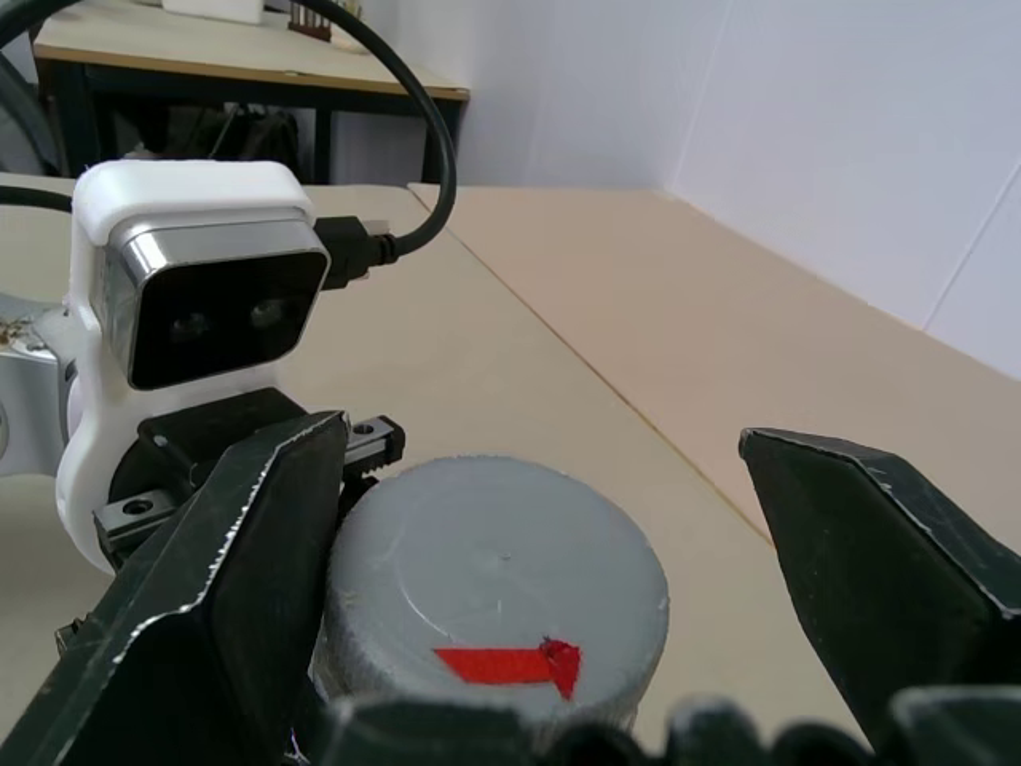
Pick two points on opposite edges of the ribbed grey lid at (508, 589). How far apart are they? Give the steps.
Actual span ~ 4.3 cm
Opposite edges: (331, 564), (669, 612)
Apparent span = sqrt((669 - 331)**2 + (612 - 564)**2) = 341 px
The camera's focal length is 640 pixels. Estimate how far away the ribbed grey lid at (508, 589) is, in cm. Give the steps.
Depth = focal length * actual span / apparent span = 640 * 4.3 / 341 = 8.1 cm
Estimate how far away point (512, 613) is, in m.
0.075
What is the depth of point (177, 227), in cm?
12.1
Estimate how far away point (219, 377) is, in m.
0.153
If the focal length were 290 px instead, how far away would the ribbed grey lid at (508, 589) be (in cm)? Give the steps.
Depth = focal length * actual span / apparent span = 290 * 4.3 / 341 = 3.7 cm
